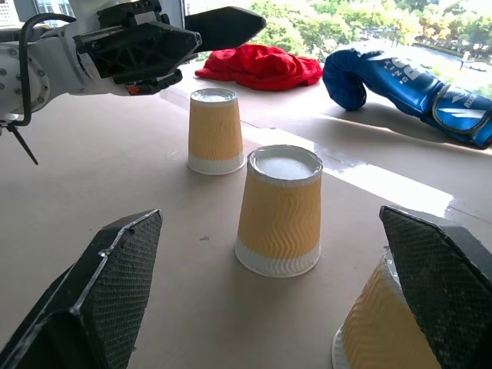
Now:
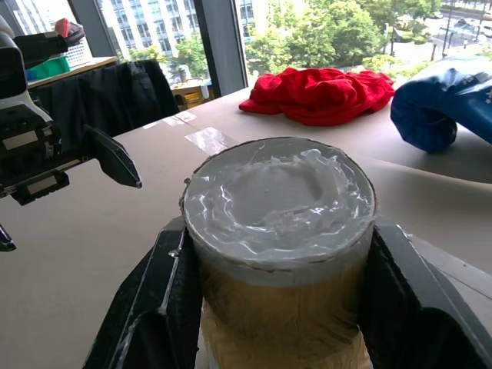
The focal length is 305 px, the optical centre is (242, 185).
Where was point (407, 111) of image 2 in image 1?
[334, 73]
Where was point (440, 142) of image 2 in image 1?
[355, 102]
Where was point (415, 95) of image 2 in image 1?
[340, 60]
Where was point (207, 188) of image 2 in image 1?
moved
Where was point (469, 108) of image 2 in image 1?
[374, 71]
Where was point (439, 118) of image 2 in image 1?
[355, 84]
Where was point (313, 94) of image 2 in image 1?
[261, 64]
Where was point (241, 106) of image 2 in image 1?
[197, 72]
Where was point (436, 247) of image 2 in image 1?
[350, 155]
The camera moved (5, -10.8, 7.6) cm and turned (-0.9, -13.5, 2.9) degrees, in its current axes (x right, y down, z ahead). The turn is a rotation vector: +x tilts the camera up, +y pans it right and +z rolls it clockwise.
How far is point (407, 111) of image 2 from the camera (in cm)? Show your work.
Match in image 1: (334, 73)
Lens distortion: small
Without the rotation = (334, 73) rotated by (0.9, 13.5, -2.9) degrees = (414, 48)
Parallax in y = 48 - 111 = -63 px
Pixels from centre = 48 - 185 = -137 px
Depth = (focal length * move down - pixels from centre * move ahead) / parallax = (305 * (-10.8) - (-137) * 7.6) / (-63) = (-3294 - (-1041.2)) / (-63) = -2252.8 / (-63) = 35.8 cm
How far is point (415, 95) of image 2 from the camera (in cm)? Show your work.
Match in image 1: (340, 60)
Lens distortion: small
Without the rotation = (340, 60) rotated by (0.9, 13.5, -2.9) degrees = (421, 33)
Parallax in y = 33 - 95 = -62 px
Pixels from centre = 33 - 185 = -152 px
Depth = (focal length * move down - pixels from centre * move ahead) / parallax = (305 * (-10.8) - (-152) * 7.6) / (-62) = (-3294 - (-1155.2)) / (-62) = -2138.8 / (-62) = 34.5 cm
